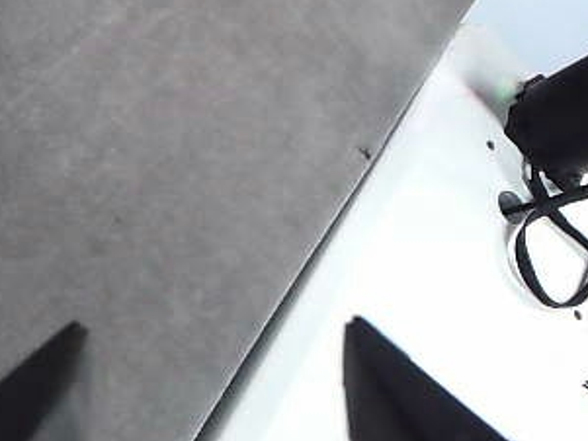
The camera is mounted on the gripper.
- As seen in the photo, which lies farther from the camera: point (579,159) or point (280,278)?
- point (579,159)
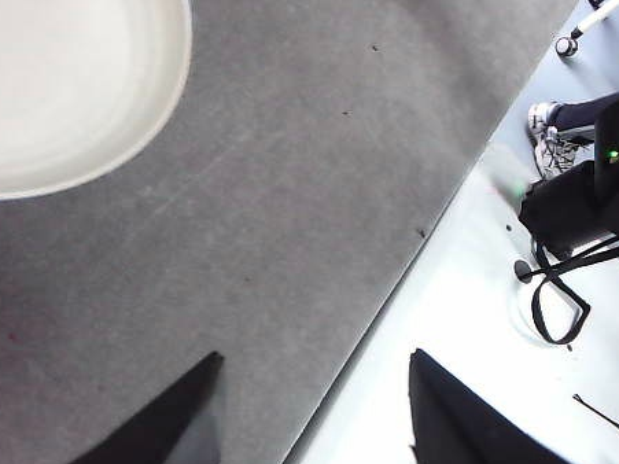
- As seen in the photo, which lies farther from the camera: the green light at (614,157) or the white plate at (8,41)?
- the green light
